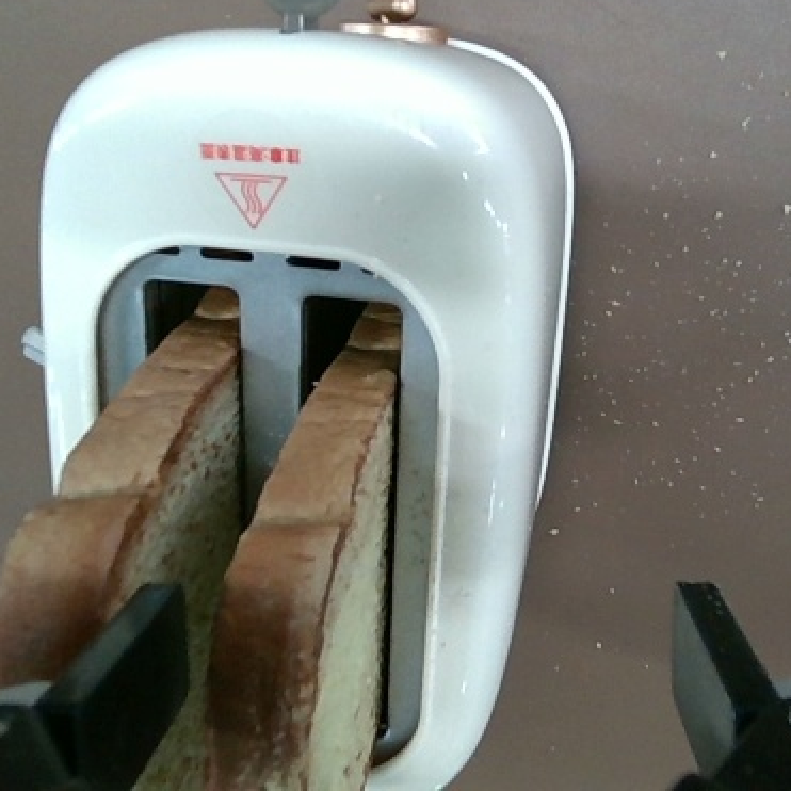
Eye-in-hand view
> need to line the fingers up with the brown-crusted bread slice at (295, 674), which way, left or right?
left
